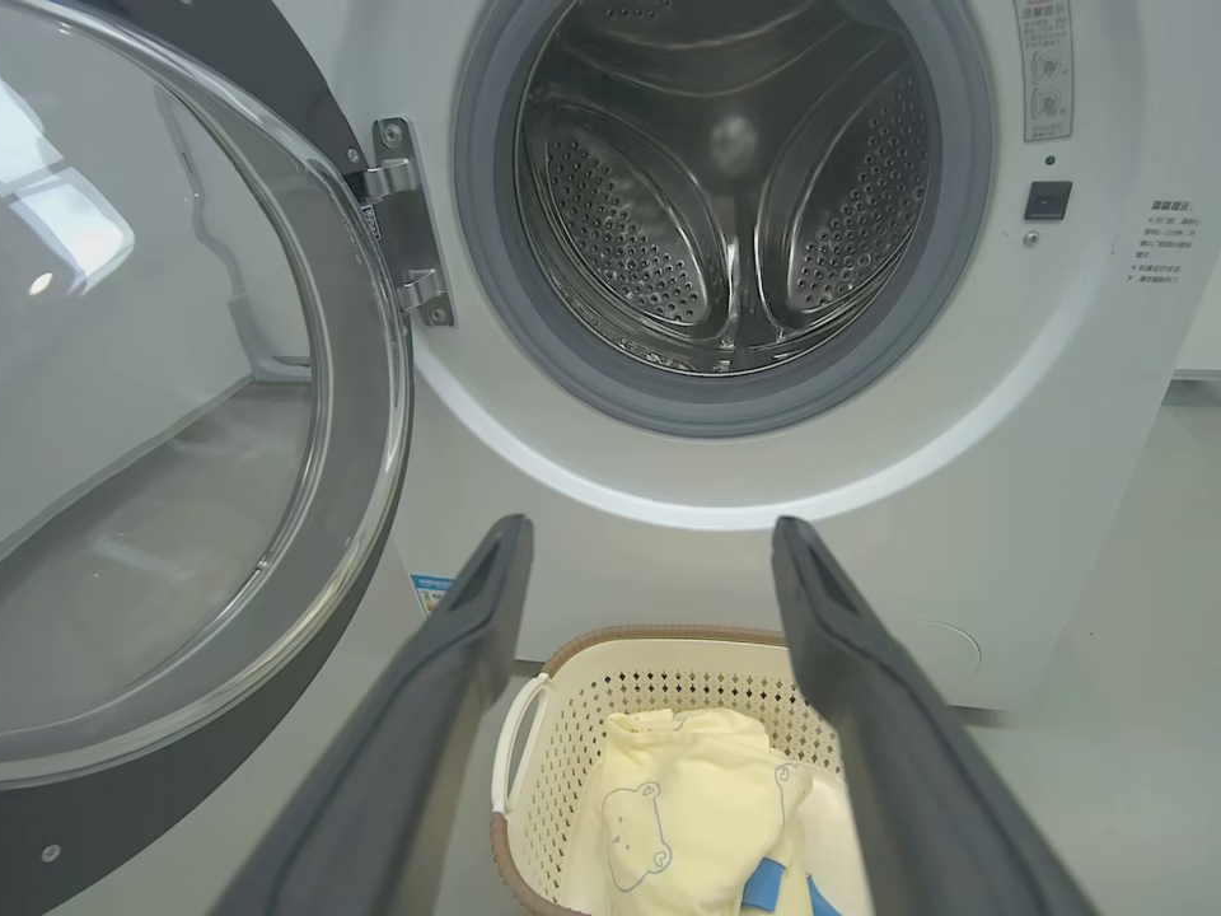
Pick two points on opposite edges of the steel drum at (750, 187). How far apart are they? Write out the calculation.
True span ≈ 25.2 cm
Edges: (519, 187), (927, 187)
Span in the image = 927 - 519 = 408 px
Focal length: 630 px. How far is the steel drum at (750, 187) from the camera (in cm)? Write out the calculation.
Depth = focal length · true span / span in the image = 630 · 25.2 / 408 = 38.9 cm
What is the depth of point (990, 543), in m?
0.458
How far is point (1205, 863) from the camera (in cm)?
45.9
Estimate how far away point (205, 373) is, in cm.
30.0
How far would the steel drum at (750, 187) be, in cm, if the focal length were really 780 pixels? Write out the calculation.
Depth = focal length · true span / span in the image = 780 · 25.2 / 408 = 48.2 cm
